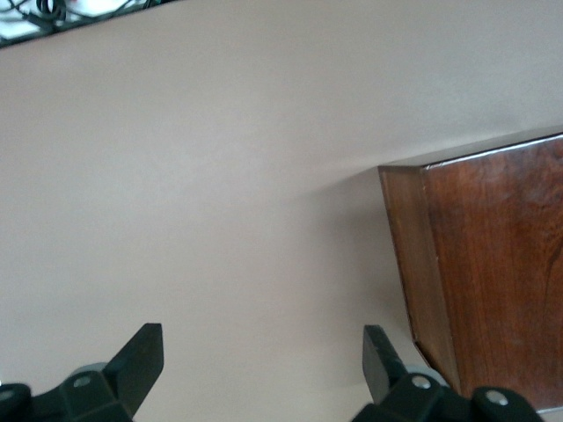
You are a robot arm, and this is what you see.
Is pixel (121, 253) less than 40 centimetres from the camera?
No
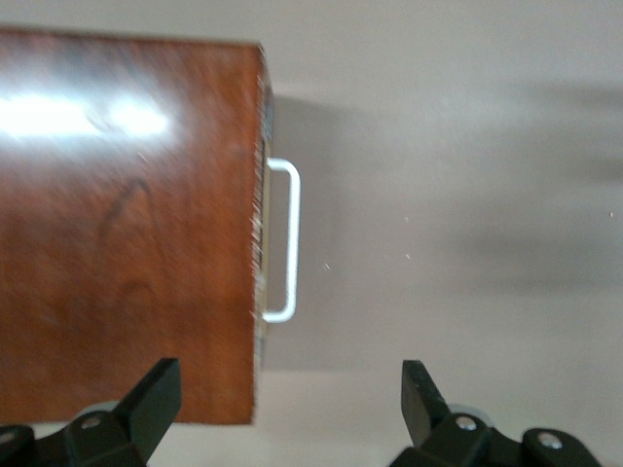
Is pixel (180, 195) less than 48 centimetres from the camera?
Yes
